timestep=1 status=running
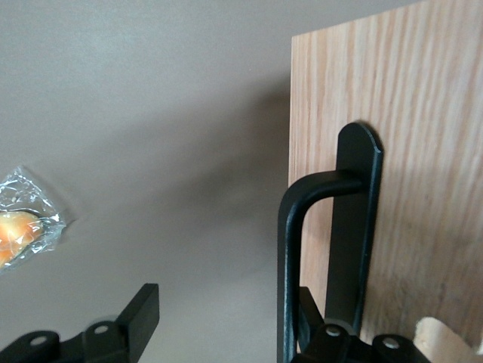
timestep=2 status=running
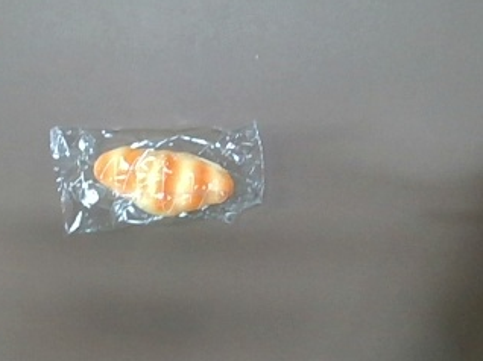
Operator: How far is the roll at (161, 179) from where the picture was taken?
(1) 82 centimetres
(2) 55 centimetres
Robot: 2
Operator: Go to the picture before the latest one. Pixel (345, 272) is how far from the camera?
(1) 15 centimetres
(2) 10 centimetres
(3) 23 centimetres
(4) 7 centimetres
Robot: 1
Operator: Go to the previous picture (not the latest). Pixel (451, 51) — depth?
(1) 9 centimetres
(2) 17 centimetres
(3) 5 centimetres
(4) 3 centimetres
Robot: 1
